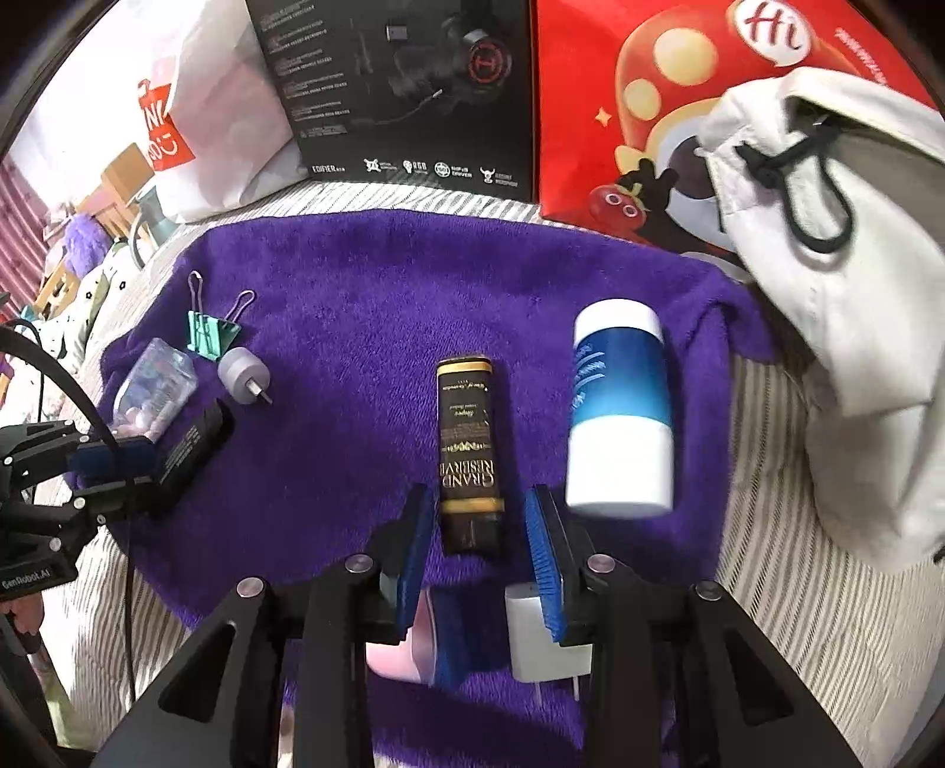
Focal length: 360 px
Q1. If the blue-and-white bottle at pixel (618, 414) were shoved to the left across the picture, would it head toward the middle or the edge?
A1. the middle

Q2. Drawing a vertical divider line midway between the black-and-gold tube and the blue-and-white bottle at pixel (618, 414), which side of it is the black-and-gold tube on, right or left?
A2. left

